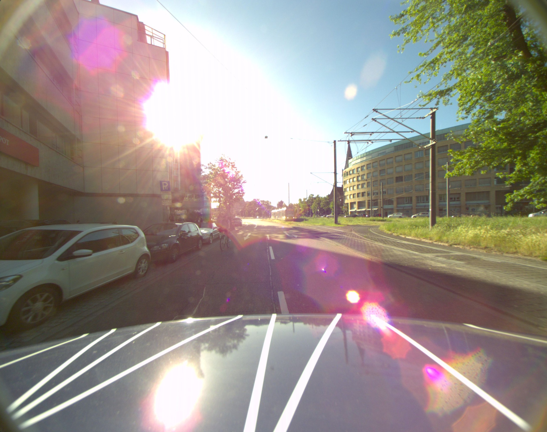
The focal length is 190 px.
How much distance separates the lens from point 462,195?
176 feet

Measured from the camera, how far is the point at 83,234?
13.1 feet

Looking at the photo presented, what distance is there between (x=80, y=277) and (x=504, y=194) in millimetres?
83576

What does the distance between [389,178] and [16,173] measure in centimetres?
7898

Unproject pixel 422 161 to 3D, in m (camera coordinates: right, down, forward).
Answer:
(45.82, -17.42, 59.46)

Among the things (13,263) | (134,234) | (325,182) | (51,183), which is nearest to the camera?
(13,263)

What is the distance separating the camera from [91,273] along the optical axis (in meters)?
3.76

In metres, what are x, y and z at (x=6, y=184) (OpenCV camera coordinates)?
(-14.20, -1.78, 10.19)

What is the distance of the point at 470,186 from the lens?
52929mm

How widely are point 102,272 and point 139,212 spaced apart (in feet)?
46.8

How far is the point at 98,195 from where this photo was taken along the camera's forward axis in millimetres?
15097

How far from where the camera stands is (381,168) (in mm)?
69202

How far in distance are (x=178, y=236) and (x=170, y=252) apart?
90cm

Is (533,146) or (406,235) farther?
(406,235)

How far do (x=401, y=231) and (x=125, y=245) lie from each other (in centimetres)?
1428

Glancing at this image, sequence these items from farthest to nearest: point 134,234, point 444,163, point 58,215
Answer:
point 444,163 → point 58,215 → point 134,234

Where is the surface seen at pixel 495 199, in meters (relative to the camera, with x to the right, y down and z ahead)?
(62.59, -5.15, 54.41)

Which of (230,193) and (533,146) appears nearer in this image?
(533,146)

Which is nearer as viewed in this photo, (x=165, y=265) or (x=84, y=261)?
(x=84, y=261)

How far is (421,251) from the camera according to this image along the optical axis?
25.1 ft

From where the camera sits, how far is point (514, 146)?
22.9ft

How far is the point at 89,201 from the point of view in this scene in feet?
48.2

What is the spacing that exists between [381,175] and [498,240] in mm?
71190
